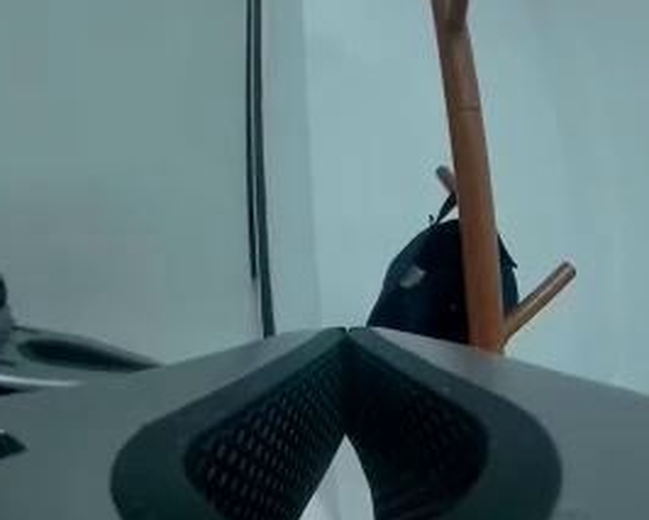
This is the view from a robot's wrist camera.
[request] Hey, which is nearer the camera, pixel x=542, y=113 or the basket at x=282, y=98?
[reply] I can't tell, because I don't see any basket.
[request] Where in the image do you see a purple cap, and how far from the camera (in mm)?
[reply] This image doesn't seem to have a purple cap in it.
[request] Work out how far the pole at x=459, y=76 is from the camera's viewpoint. In mm, please.
[reply] The depth is 272 mm.
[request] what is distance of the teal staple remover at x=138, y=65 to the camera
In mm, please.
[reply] I'd need a view that shows the teal staple remover, and this one doesn't.
